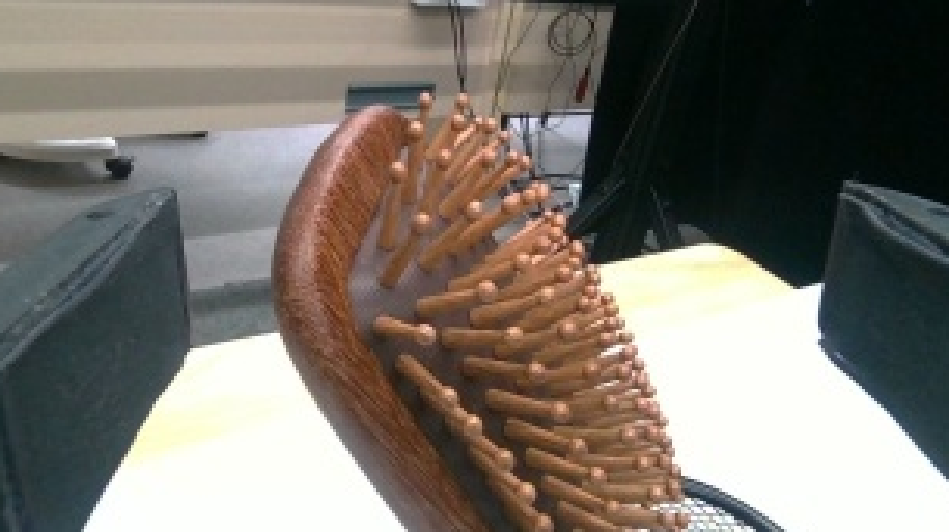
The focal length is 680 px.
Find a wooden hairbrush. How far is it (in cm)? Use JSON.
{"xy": [458, 337], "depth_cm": 10.2}
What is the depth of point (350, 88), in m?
1.446
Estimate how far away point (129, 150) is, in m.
1.899
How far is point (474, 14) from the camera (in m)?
1.477
